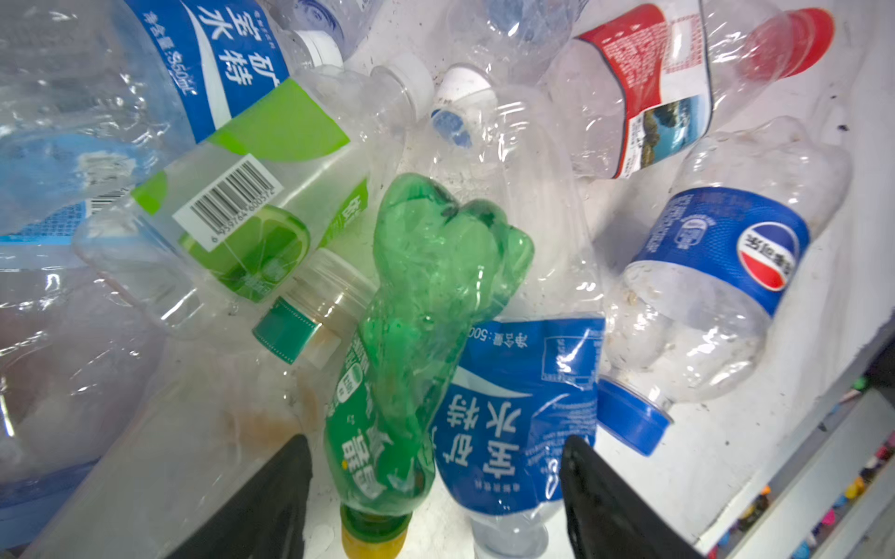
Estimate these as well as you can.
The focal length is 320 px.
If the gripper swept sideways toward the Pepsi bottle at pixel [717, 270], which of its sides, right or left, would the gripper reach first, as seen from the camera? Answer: left
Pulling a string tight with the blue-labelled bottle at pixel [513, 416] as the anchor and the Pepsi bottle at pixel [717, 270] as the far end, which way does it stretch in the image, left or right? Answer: right
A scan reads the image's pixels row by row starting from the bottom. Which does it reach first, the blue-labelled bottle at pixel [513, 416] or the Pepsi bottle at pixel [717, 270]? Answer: the blue-labelled bottle
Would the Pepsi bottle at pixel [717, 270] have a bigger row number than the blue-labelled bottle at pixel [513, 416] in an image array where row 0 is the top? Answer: no
